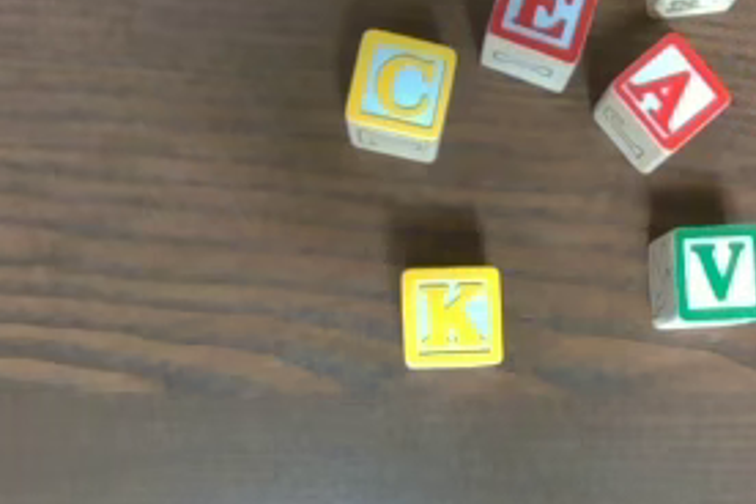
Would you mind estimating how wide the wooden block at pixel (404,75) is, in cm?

3.0 centimetres

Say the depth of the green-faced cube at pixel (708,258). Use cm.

28.3 centimetres

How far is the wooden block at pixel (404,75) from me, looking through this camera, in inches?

10.8 inches

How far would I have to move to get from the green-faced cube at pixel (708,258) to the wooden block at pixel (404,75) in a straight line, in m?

0.111 metres

